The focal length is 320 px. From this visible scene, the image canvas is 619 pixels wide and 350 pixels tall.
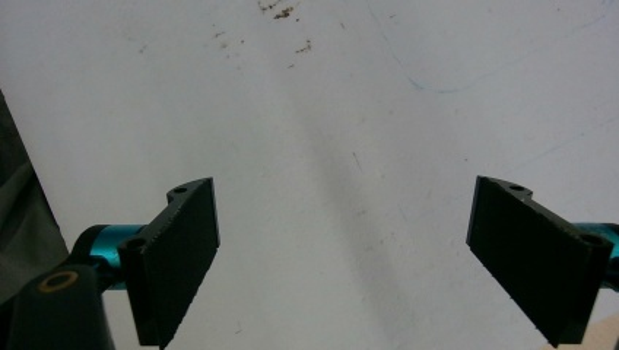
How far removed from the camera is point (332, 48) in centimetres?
25.0

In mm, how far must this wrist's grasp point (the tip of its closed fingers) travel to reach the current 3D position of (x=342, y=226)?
136

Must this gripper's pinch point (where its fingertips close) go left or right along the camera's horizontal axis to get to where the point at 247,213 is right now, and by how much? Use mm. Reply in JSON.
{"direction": "left", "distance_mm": 57}

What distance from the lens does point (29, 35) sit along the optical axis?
266 millimetres

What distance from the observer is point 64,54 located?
0.263m

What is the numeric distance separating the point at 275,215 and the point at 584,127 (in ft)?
0.798

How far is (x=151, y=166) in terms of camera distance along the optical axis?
0.254 meters

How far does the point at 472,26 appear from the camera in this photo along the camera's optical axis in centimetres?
24.5

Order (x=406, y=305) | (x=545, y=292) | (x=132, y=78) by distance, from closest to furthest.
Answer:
(x=545, y=292) < (x=406, y=305) < (x=132, y=78)

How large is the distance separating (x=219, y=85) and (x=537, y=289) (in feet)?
0.789

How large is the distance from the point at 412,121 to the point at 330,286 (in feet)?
0.462

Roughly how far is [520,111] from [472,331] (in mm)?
170

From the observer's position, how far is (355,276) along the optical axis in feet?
0.789

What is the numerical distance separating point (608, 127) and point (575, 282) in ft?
0.818

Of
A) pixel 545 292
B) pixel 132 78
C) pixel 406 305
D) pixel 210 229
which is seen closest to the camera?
pixel 545 292

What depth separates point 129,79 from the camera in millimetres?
259

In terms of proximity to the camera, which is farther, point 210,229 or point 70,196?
point 70,196

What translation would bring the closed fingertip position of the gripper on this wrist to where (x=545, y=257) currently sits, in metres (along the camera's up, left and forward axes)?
(-0.012, -0.044, -0.041)

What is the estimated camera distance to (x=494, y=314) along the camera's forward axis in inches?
9.20

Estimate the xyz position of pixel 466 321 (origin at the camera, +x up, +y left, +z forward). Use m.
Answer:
(-0.109, -0.117, 0.234)

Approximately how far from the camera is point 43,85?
0.864 feet

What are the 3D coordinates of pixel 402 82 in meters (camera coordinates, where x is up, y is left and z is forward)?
(0.072, -0.072, 0.246)

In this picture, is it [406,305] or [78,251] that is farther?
[406,305]

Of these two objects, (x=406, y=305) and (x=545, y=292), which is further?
(x=406, y=305)

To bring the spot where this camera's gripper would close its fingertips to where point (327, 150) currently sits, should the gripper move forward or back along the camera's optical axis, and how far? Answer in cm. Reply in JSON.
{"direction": "forward", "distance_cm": 13.4}

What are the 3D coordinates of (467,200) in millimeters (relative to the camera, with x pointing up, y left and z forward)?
(-20, -120, 239)

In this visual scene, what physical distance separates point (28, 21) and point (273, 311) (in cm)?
31.6
